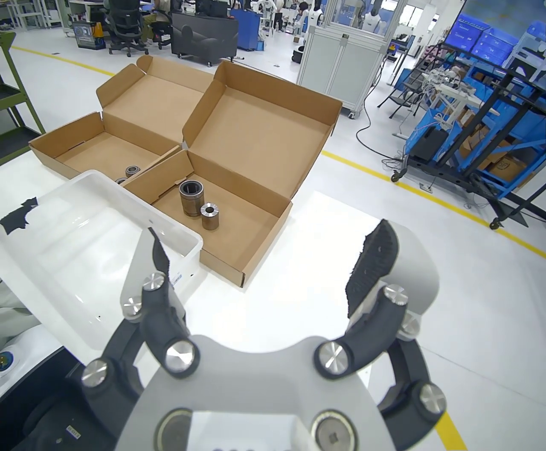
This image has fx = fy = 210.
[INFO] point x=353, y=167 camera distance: 5.7 ft
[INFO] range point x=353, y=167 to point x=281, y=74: 7.6 ft
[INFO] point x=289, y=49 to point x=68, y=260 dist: 17.8 ft
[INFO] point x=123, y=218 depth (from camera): 1.5 ft
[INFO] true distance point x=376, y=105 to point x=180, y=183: 11.1 ft
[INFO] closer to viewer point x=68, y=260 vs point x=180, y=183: point x=68, y=260
